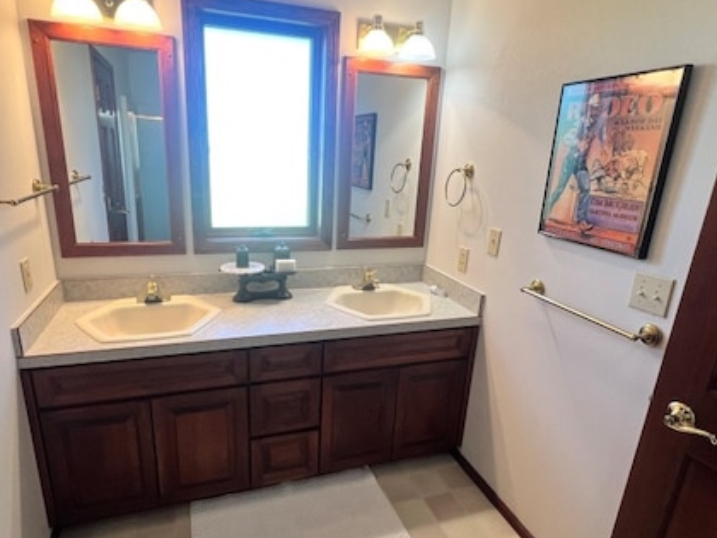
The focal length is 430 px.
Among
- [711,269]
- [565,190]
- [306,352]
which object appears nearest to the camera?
[711,269]

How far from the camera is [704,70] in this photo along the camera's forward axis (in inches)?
46.1

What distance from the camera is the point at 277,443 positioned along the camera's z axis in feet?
6.27

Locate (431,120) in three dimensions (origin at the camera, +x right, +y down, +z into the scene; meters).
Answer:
(0.37, -0.77, 2.31)

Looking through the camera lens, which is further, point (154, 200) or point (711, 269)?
point (154, 200)

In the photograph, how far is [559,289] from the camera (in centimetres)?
163

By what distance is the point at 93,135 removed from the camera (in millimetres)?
1850

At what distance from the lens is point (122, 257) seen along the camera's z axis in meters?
1.98

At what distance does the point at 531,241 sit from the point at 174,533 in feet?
6.22

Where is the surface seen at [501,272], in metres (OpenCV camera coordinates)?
(0.62, 0.02, 1.93)

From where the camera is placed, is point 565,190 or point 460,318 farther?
point 460,318

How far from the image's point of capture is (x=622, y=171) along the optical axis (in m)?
1.37

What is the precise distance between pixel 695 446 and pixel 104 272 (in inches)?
87.9

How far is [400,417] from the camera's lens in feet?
6.97

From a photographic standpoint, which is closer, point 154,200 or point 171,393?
point 171,393

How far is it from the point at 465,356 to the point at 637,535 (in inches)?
39.2

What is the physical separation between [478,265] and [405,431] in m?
0.90

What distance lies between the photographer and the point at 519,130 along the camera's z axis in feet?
5.87

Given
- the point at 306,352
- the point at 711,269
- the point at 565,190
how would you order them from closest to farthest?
the point at 711,269
the point at 565,190
the point at 306,352

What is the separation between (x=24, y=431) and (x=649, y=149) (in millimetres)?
2219

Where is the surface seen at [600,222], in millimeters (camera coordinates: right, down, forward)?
(778, -147, 1447)

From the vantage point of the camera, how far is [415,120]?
232 centimetres

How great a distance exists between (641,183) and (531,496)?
130cm
